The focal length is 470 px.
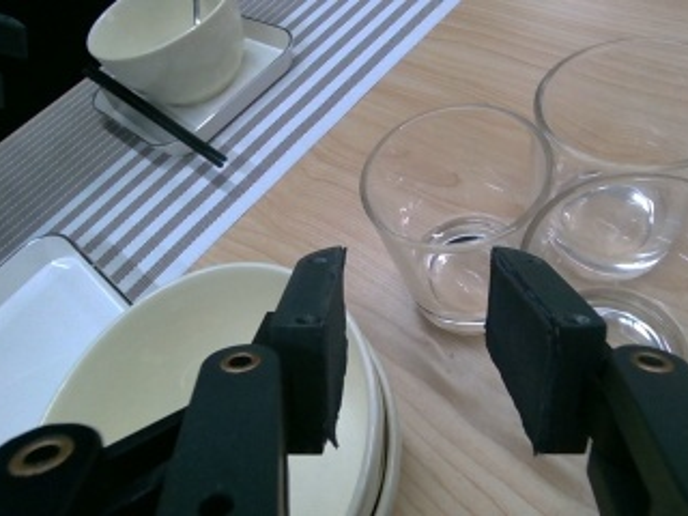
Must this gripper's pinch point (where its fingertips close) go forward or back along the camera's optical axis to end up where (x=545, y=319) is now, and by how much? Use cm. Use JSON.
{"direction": "back", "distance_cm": 3.9}

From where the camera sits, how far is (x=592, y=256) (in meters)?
0.212

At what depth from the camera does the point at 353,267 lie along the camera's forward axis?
0.268 meters

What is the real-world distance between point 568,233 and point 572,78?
70mm

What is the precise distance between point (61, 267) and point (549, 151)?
0.322 metres

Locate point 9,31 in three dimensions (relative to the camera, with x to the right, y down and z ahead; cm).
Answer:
(-21.6, -14.7, 31.8)

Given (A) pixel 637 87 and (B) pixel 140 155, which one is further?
(B) pixel 140 155

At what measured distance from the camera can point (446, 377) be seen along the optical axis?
218 millimetres

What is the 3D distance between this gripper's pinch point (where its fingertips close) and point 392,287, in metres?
0.143

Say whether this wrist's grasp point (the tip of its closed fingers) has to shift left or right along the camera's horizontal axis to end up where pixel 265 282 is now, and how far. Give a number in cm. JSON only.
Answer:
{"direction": "left", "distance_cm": 4.6}

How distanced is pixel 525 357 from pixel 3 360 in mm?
337

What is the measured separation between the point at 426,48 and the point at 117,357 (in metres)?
0.306

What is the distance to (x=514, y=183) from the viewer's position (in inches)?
8.96

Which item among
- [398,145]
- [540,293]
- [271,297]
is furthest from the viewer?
[398,145]

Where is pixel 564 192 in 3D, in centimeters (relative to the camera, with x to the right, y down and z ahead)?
(7.6, -2.2, 15.4)

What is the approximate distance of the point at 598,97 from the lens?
198mm

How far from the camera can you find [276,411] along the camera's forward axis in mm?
61

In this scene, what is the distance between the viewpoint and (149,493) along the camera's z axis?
6.3cm

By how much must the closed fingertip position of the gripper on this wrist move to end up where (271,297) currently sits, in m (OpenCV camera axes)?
(-0.044, 0.008, 0.066)

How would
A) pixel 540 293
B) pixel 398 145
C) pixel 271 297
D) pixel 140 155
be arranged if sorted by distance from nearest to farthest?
pixel 540 293 → pixel 271 297 → pixel 398 145 → pixel 140 155

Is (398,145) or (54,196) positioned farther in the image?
(54,196)

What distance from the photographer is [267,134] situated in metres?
0.358

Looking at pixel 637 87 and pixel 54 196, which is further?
pixel 54 196

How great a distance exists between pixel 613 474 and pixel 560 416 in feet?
0.038

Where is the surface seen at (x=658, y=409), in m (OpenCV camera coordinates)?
(0.040, 0.019, 0.056)

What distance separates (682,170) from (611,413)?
0.122 meters

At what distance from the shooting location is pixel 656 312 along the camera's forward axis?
19.5cm
